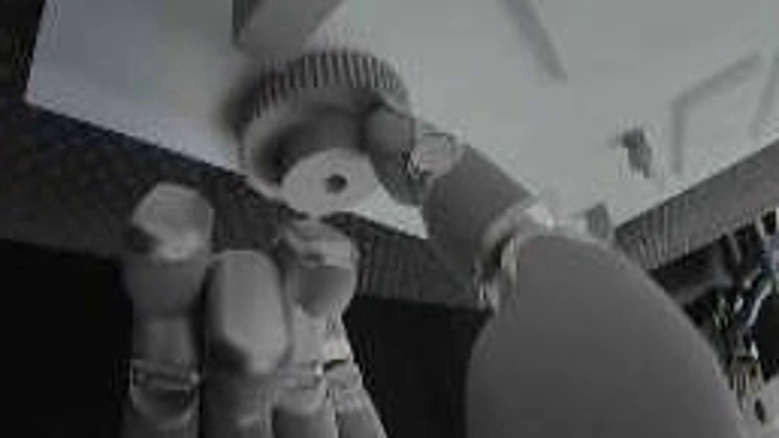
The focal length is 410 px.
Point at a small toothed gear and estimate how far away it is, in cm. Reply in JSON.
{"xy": [300, 125], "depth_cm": 12.5}
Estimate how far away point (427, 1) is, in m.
0.105
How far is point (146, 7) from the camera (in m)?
0.082
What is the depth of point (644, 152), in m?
0.195
